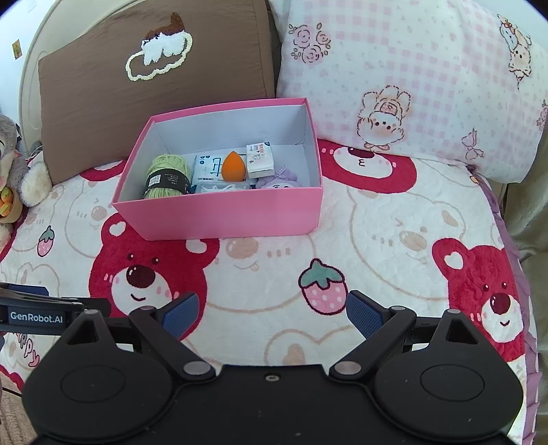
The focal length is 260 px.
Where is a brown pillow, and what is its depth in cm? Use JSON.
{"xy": [154, 68], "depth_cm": 35.5}
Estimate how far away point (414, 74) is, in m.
0.327
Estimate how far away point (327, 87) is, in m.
0.379
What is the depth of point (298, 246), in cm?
37.3
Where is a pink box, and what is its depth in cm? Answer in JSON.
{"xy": [219, 208], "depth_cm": 31.8}
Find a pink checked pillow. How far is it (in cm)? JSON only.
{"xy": [411, 78], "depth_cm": 33.5}
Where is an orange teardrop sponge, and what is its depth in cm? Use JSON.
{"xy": [234, 166], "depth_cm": 39.8}
